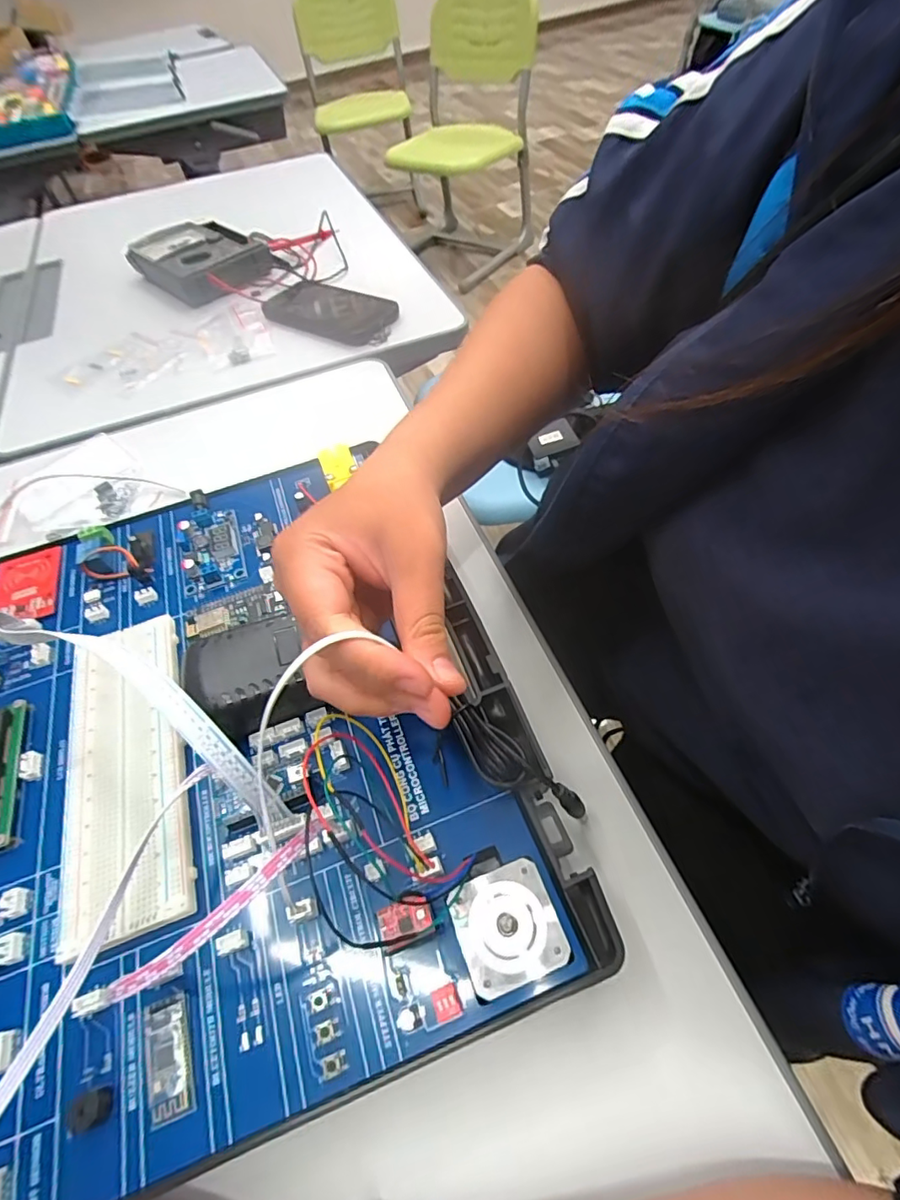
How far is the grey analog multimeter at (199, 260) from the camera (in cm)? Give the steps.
Opposite edges: (152, 285), (259, 239)
True size: about 14.8 cm
Size in pixels = sqrt((259 - 152)^2 + (285 - 239)^2) = 116 px
Focal length: about 520 px
Distance from the camera = focal length * true size / size in pixels = 520 * 14.8 / 116 = 66.3 cm
